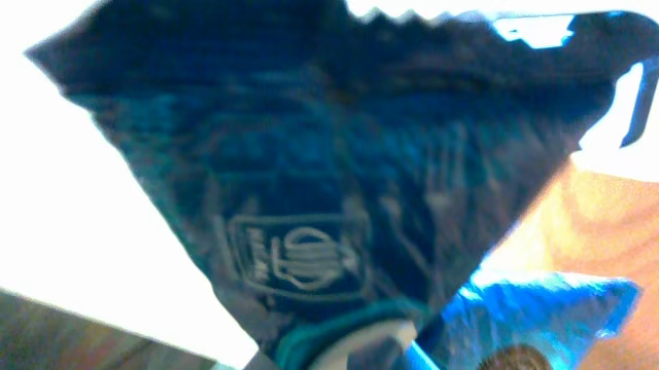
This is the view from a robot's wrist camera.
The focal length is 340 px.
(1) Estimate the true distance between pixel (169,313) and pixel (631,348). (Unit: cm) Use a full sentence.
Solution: A straight line from pixel (169,313) to pixel (631,348) would be 43.6 centimetres long.
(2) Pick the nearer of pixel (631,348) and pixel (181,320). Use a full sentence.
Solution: Of pixel (631,348) and pixel (181,320), the camera is closer to pixel (181,320).
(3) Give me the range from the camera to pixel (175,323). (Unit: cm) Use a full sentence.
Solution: From where the picture was taken, pixel (175,323) is about 25.8 centimetres away.
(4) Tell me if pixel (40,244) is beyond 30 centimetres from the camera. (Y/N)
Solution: N
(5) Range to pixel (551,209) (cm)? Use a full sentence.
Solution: Relative to the camera, pixel (551,209) sits at a depth of 31.3 centimetres.
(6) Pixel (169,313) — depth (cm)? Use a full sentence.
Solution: Looking through the camera, pixel (169,313) is about 25.0 centimetres away.
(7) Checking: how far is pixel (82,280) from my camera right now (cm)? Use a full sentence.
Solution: Seen from the camera, pixel (82,280) lies at a depth of 19.9 centimetres.
